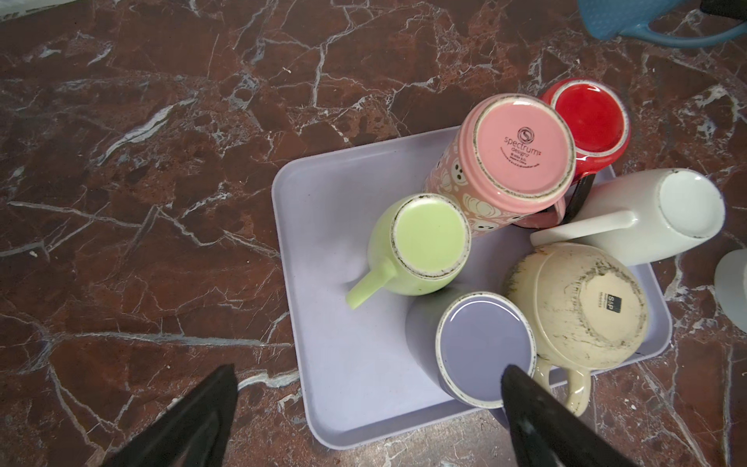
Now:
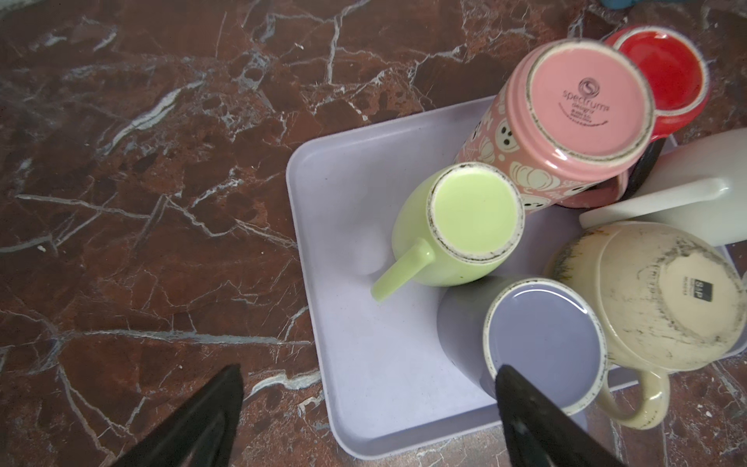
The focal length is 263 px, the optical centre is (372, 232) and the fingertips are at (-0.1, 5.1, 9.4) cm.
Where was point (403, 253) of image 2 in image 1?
[373, 268]
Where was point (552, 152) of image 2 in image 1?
[492, 189]
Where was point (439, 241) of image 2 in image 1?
[399, 260]
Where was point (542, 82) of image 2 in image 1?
[487, 130]
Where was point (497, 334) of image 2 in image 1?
[448, 339]
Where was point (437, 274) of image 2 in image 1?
[401, 286]
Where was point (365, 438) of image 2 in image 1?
[338, 430]
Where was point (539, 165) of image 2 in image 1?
[483, 198]
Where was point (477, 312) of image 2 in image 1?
[433, 319]
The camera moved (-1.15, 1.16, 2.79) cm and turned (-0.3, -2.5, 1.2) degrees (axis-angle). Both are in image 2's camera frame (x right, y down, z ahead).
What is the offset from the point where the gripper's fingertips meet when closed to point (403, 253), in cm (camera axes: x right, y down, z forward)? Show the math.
In image 1: (373, 268)
Lens distortion: small
Without the rotation = (373, 268) rotated by (0.3, 2.5, -1.2) degrees = (385, 266)
Shift in x = 385 - 403 = -18 px
Pixels from centre = 385 - 372 = 13 px
Depth = (focal length × move right - pixels from centre × move ahead) / shift = (263 × (-1.15) - 13 × 2.79) / (-18) = (-302.45 - 36.27) / (-18) = -338.72 / (-18) = 18.8 cm
Right of the camera = (x - centre x) × depth / focal length = (403 - 372) × 18.8 / 263 = 2.2 cm
Down from the camera = (y - centre y) × depth / focal length = (253 - 232) × 18.8 / 263 = 1.5 cm
Offset = (right, down, depth) - fingertips = (2.2, 1.5, 18.8) - (-0.1, 5.1, 9.4) = (2.3, -3.6, 9.4) cm
Between the fingers? no
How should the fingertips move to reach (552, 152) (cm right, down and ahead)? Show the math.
In image 1: (492, 189)
Lens distortion: small
Without the rotation = (492, 189) rotated by (0.3, 2.5, -1.2) degrees = (505, 184)
Shift in x = 505 - 552 = -47 px
Pixels from centre = 505 - 372 = 133 px
Depth = (focal length × move right - pixels from centre × move ahead) / shift = (263 × (-1.15) - 133 × 2.79) / (-47) = (-302.45 - 371.07) / (-47) = -673.52 / (-47) = 14.3 cm
Right of the camera ≈ 9.9 cm
Down from the camera ≈ -4.1 cm
Offset = (right, down, depth) - fingertips = (9.9, -4.1, 14.3) - (-0.1, 5.1, 9.4) = (10.0, -9.2, 4.9) cm
Between the fingers? no
